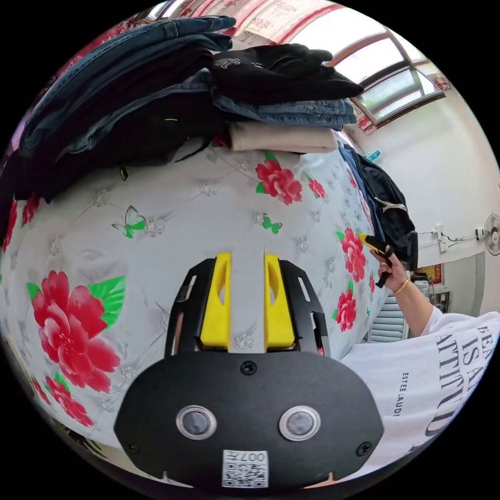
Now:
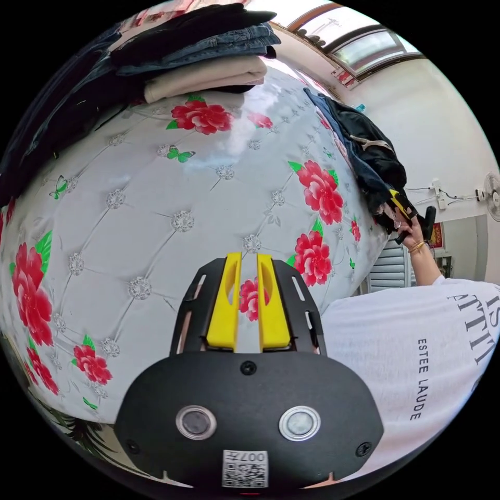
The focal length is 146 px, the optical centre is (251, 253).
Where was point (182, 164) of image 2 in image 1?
[275, 236]
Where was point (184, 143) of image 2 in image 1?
[273, 213]
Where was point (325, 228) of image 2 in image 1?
[354, 286]
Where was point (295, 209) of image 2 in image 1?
[339, 274]
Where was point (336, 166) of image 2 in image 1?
[362, 227]
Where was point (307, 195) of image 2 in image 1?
[346, 260]
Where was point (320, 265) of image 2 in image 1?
[350, 315]
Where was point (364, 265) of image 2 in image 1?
[375, 311]
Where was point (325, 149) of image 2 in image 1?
[355, 213]
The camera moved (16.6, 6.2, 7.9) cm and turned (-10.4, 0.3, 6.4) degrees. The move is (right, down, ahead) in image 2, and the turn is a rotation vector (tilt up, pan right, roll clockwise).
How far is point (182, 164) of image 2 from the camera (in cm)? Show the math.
Match in image 1: (275, 236)
Lens distortion: too large to triangulate
Estimated depth ≈ 21.9 cm
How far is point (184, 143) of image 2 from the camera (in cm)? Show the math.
Match in image 1: (273, 213)
Lens distortion: too large to triangulate
Estimated depth ≈ 22.2 cm
